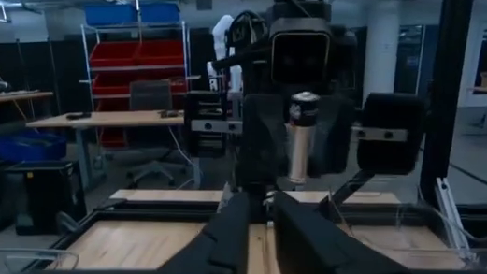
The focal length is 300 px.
Is the held battery near 304,136 further left than the gripper is? no
Along the direction of approach, how far does the held battery near 304,136 lie ahead of the tips? 0.063 meters
In the camera on the hand, the held battery near 304,136 is how much up or down from the gripper center line? up by 0.007 meters
